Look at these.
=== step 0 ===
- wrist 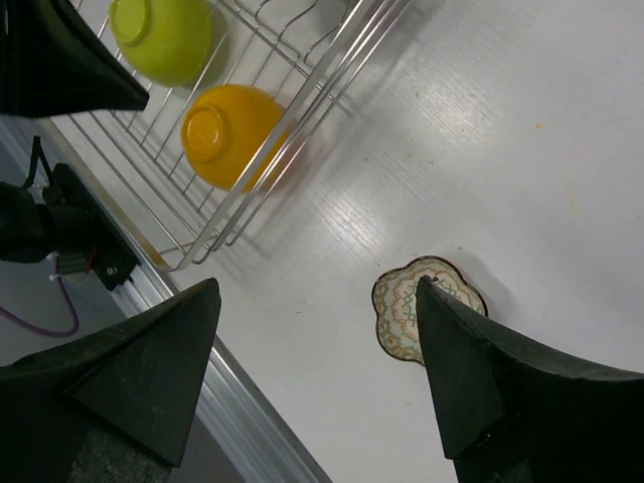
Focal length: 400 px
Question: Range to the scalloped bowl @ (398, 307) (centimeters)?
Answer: 37.5

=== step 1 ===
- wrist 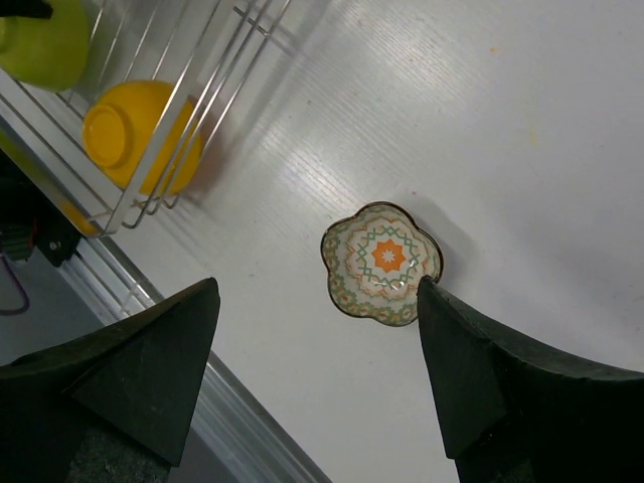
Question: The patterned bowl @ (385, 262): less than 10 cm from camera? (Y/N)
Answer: N

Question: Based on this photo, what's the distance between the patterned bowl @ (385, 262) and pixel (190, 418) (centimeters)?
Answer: 24.3

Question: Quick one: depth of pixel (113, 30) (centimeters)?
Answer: 41.7

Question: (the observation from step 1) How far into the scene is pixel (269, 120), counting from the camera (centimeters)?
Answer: 36.8

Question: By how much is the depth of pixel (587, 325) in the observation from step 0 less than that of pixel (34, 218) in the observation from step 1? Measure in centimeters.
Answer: 18.2

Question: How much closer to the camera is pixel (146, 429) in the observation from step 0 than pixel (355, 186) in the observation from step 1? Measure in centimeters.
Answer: 25.6

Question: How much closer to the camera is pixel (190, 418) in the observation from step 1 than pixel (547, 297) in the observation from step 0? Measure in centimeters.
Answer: 21.2

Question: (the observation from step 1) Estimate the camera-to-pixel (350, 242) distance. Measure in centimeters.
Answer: 34.6

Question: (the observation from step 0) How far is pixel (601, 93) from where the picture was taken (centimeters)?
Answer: 30.4

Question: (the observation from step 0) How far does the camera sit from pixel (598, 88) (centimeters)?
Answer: 30.5

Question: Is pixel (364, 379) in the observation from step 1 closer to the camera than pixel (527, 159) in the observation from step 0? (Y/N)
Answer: N

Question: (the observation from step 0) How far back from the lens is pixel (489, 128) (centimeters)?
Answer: 33.9

